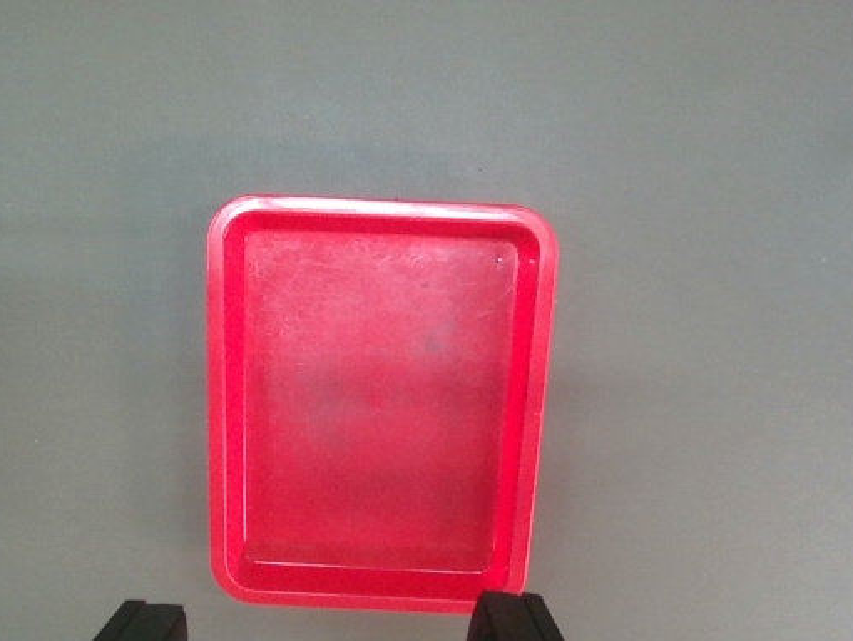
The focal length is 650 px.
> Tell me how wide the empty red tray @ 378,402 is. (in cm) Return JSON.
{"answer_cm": 26.4}
